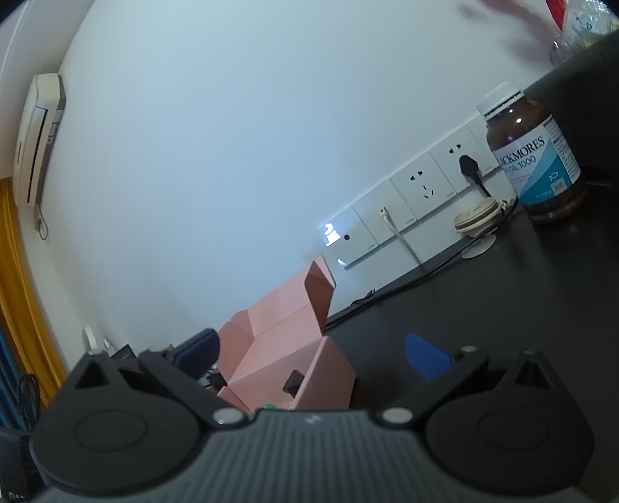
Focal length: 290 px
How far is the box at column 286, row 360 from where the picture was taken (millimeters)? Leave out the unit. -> 305
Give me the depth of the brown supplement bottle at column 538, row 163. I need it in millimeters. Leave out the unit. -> 217
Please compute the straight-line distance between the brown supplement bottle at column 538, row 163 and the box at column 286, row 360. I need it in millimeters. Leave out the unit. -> 353
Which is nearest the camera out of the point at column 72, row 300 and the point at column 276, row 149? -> point at column 276, row 149
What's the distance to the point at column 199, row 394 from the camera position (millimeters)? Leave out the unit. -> 64
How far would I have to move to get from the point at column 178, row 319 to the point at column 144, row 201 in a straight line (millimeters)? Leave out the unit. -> 369
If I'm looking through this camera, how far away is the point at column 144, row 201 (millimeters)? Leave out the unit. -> 714
